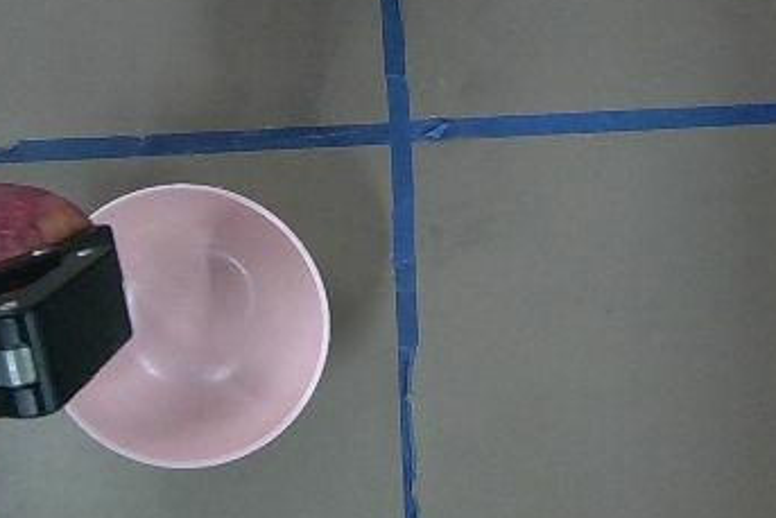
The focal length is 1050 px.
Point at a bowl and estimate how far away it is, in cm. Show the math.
Location: (218, 369)
Endpoints: (186, 467), (222, 191)
Size in pixels = √((222 - 186)² + (467 - 191)²) = 278 px
Actual size ≈ 11.9 cm
Depth = focal length · actual size / size in pixels = 1050 · 11.9 / 278 = 44.9 cm
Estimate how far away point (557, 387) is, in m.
0.506
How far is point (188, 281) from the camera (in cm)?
49.2
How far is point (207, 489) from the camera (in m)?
0.501
